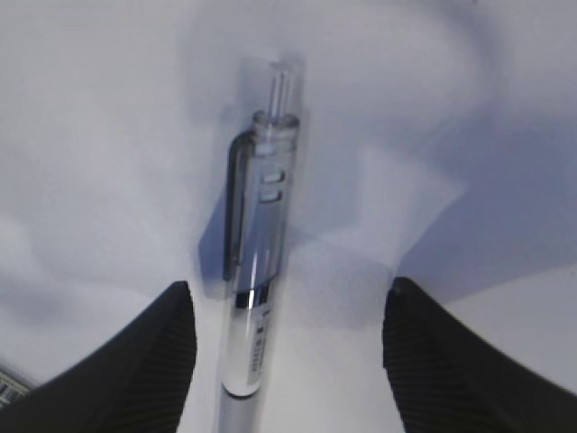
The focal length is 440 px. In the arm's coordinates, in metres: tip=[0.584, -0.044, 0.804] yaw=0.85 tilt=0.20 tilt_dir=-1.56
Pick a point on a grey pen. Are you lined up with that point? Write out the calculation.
Grey pen: at (261, 155)
Where the gripper would land: (287, 282)
Error right in the picture ≈ -0.007 m
Error up in the picture ≈ 0.041 m
Picture right, in the arm's axes = (cos(yaw), sin(yaw)) = (cos(0.85), sin(0.85)) = (0.660, 0.751)
Picture up, in the arm's axes = (-sin(yaw), cos(yaw)) = (-0.751, 0.660)
Move = error right × picture right + error up × picture up = -0.007 × (0.660, 0.751) + 0.041 × (-0.751, 0.660) = (-0.035, 0.022) m
Goal = tip + move = (0.584, -0.044) + (-0.035, 0.022) = (0.549, -0.022) m
Length of the move = √((-0.035)² + 0.022²) = 0.041 m
Lined up (within 0.02 m)? 0.041 ≥ 0.02, so no
